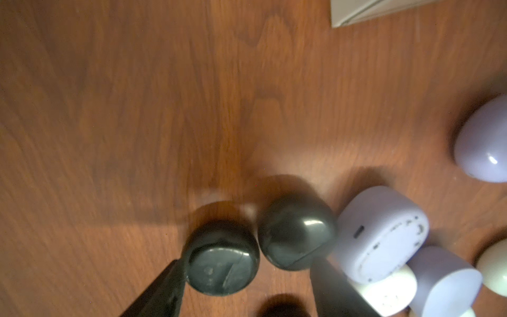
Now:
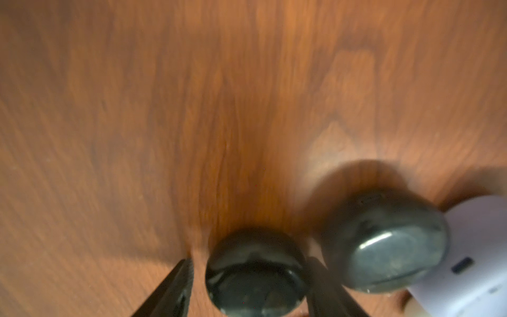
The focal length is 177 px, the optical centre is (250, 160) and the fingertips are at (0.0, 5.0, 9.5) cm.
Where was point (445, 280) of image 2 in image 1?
[350, 244]
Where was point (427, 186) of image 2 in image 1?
[336, 181]
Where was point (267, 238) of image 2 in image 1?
[228, 226]
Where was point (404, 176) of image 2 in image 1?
[318, 176]
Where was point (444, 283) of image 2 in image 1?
[350, 246]
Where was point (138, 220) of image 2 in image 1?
[127, 222]
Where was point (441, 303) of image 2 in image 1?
[349, 261]
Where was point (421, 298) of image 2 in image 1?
[338, 259]
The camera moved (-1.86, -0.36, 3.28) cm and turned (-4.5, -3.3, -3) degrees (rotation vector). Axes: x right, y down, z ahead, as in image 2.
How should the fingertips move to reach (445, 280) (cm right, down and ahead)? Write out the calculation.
Match in image 1: (350, 244)
Lens distortion: small
With the camera's turn undone = (350, 244) rotated by (4.5, 3.3, 3) degrees = (356, 235)
Disparity in x = 356 - 445 = -89 px
Pixels from centre = 356 - 250 = 106 px
Depth = (focal length * move right - pixels from centre * move ahead) / disparity = (177 * (-1.86) - 106 * 3.28) / (-89) = (-329.22 - 347.68) / (-89) = -676.9 / (-89) = 7.6 cm
Right of the camera ~ 8.4 cm
Down from the camera ~ 4.8 cm
Offset = (right, down, depth) - fingertips = (8.4, 4.8, 7.6) - (0.0, 5.0, 9.5) = (8.4, -0.2, -1.9) cm
Would closing now pinch that exact spot? no
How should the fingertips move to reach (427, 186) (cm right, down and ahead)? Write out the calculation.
Match in image 1: (336, 181)
Lens distortion: small
With the camera's turn undone = (336, 181) rotated by (4.5, 3.3, 3) degrees = (347, 172)
Disparity in x = 347 - 427 = -80 px
Pixels from centre = 347 - 250 = 97 px
Depth = (focal length * move right - pixels from centre * move ahead) / disparity = (177 * (-1.86) - 97 * 3.28) / (-80) = (-329.22 - 318.16) / (-80) = -647.38 / (-80) = 8.1 cm
Right of the camera = (x - centre x) * depth / focal length = (427 - 250) * 8.1 / 177 = 8.1 cm
Down from the camera = (y - centre y) * depth / focal length = (186 - 160) * 8.1 / 177 = 1.2 cm
Offset = (right, down, depth) - fingertips = (8.1, 1.2, 8.1) - (0.0, 5.0, 9.5) = (8.1, -3.8, -1.4) cm
Would closing now pinch that exact spot? no
